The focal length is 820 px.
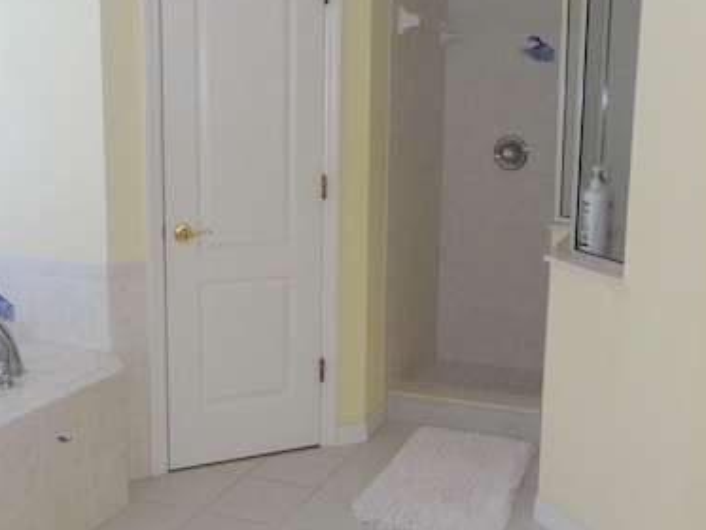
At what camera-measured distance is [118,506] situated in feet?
9.72

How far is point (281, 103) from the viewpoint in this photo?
3.18 m

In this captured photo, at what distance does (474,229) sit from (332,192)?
1.31 metres

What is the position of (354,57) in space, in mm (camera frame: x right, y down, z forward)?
(9, -825, 3253)

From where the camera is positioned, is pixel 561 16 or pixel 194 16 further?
pixel 561 16

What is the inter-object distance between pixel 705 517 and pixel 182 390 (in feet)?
6.24

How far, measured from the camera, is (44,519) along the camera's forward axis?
2.64 m

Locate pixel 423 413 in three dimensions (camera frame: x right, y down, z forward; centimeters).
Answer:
(32, 67, 376)

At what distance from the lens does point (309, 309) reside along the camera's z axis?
3375 mm

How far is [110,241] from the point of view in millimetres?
2979

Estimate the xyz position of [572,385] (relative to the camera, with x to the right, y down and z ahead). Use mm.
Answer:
(718, 392, 2659)

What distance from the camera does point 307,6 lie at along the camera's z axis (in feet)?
10.3

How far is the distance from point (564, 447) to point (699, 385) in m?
0.67

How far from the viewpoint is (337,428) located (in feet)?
11.5

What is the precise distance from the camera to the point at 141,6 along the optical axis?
9.53 feet

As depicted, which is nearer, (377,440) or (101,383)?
(101,383)

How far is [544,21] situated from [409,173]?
1078mm

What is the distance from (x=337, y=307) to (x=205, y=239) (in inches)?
24.5

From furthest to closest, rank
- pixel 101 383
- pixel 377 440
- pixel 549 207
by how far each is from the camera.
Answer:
pixel 549 207
pixel 377 440
pixel 101 383

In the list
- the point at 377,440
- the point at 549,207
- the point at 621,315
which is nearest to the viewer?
the point at 621,315

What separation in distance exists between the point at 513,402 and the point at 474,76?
1704 millimetres

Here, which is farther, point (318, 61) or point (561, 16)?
point (561, 16)

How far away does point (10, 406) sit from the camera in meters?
2.58
